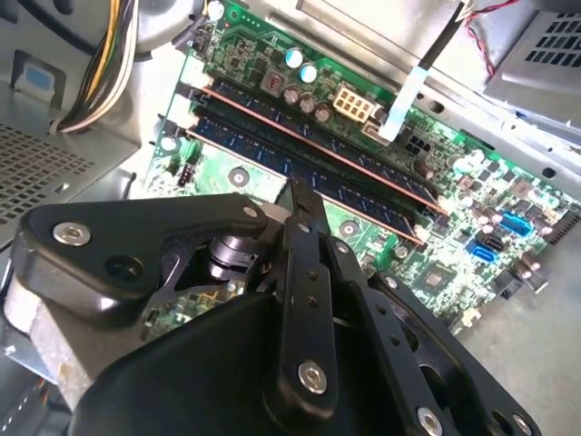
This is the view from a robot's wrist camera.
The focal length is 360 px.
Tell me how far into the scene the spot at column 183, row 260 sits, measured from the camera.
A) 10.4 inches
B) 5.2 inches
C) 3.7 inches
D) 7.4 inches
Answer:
C)
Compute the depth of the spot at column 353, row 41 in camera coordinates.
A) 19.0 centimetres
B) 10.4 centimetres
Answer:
A)
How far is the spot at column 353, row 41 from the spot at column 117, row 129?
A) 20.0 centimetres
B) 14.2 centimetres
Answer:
B)
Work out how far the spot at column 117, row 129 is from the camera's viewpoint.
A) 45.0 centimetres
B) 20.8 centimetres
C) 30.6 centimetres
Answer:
B)
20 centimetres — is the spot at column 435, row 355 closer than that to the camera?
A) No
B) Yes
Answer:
B)
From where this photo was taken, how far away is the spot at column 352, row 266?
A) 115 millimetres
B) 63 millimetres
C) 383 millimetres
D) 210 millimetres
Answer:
A)
